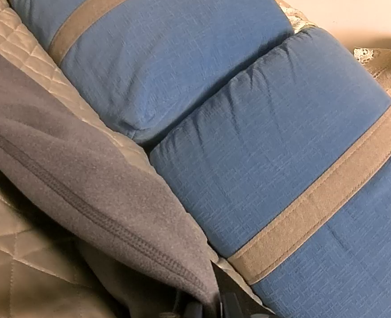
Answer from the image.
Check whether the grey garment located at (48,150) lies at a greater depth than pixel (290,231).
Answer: no
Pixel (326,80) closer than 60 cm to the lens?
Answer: yes
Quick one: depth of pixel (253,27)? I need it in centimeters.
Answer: 45.4 cm
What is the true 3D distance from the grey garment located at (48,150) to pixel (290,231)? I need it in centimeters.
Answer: 28.9 cm
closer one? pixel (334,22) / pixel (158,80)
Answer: pixel (158,80)
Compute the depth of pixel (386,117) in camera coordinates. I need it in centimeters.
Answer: 39.4 cm
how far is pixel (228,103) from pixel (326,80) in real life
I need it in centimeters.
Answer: 13.3 cm
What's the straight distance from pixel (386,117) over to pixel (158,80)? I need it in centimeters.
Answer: 30.1 cm
